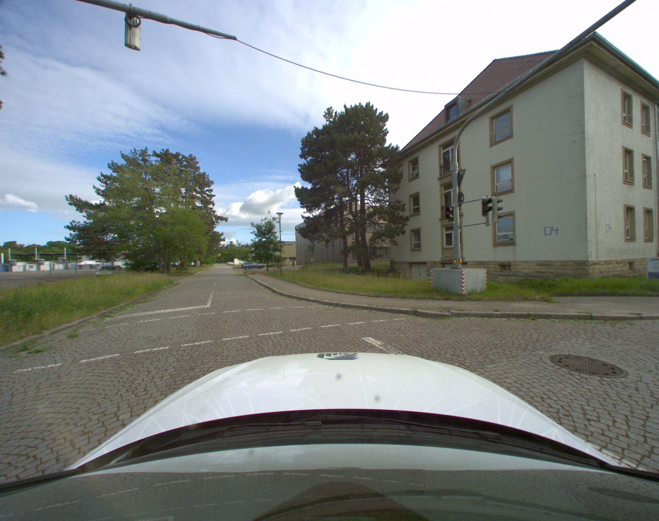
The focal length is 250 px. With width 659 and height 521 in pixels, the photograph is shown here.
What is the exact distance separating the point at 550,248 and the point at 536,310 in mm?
10656

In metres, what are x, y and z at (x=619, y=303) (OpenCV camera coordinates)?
(8.83, 1.35, 7.63)

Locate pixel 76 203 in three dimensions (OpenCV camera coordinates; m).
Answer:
(-34.59, -7.40, 33.08)

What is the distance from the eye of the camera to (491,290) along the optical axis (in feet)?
30.1

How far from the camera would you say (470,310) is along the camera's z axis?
7089mm

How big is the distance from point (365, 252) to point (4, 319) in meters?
19.0

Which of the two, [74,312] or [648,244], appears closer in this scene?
[74,312]

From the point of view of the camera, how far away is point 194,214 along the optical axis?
34.8m

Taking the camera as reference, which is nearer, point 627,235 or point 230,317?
point 230,317

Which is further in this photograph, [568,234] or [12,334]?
[568,234]

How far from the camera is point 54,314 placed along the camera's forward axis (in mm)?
6489

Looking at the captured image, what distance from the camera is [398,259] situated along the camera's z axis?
26920mm

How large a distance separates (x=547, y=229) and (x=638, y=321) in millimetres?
10793

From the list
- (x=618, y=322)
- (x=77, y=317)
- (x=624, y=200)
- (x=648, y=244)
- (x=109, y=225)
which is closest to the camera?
(x=618, y=322)

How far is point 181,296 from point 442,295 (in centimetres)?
1154

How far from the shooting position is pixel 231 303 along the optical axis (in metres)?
9.38

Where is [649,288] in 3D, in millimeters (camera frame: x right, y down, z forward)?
(11788, 1102, 9216)

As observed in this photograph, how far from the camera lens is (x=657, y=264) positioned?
1090 cm

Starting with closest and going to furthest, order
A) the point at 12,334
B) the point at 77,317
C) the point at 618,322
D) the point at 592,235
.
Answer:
the point at 12,334 → the point at 618,322 → the point at 77,317 → the point at 592,235

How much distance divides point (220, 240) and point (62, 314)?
209ft

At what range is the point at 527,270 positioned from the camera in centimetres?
1553

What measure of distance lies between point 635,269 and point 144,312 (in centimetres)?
2600

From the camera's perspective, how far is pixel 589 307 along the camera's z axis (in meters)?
6.95
